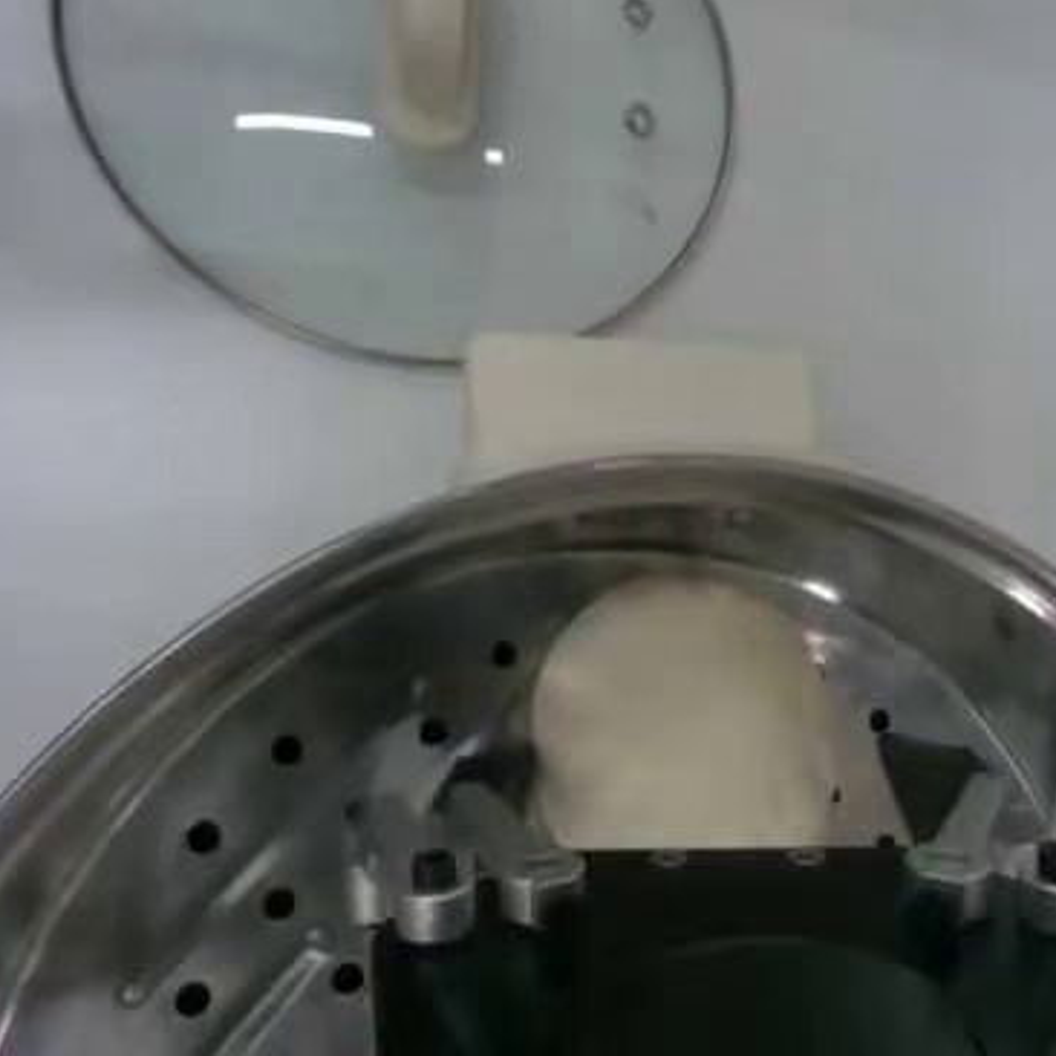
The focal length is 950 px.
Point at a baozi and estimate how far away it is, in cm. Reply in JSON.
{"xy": [679, 716], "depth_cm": 22.8}
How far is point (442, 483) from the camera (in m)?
0.387
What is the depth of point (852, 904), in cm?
15.1
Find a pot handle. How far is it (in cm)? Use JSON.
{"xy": [630, 408], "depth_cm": 20.9}
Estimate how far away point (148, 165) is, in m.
0.375
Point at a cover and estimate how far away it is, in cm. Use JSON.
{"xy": [390, 139], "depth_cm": 40.6}
